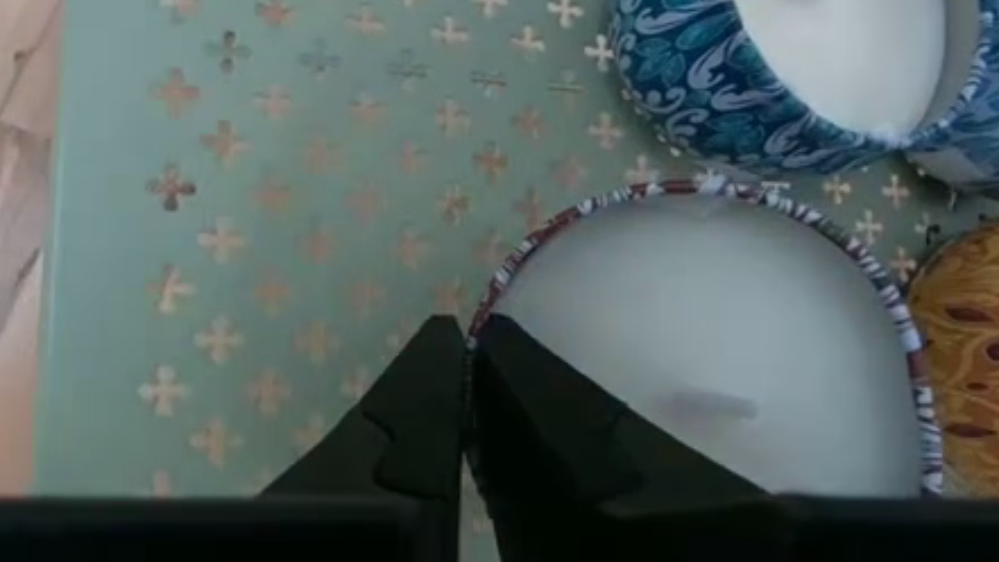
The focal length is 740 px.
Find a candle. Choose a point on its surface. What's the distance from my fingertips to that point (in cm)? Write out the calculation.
Where the fingertips would meet: at (471, 354), depth ≈ 11.0 cm
Candle: at (694, 297), depth ≈ 11.3 cm
Ahead = object depth − fingertip depth = 11.3 − 11.0 = 0.3 cm
Right of the fingertips ≈ 3.5 cm
Down from the fingertips ≈ -0.8 cm
Distance = √(ahead² + right² + down²) = √(0.3² + 3.5² + (-0.8)²) = 3.6 cm
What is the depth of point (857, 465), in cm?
10.8
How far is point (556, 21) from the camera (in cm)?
15.2
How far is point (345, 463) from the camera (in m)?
0.063
